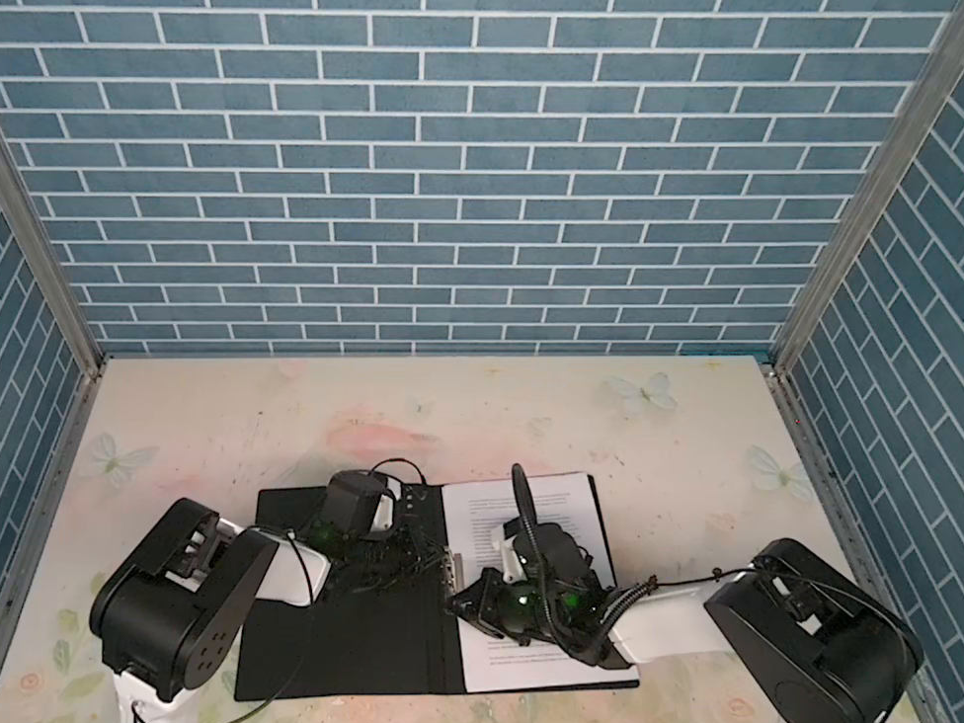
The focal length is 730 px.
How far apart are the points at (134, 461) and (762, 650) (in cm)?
90.0
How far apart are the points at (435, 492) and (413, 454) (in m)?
0.082
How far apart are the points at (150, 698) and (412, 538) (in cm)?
40.7
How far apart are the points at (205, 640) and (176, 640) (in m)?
0.021
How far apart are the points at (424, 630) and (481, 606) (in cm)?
12.3
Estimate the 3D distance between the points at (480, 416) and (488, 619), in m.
0.403
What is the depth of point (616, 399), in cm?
119.8
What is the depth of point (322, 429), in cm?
114.3
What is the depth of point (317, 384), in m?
1.225
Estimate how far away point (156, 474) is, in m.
1.094
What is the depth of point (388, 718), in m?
0.860
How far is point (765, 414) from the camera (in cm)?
119.4
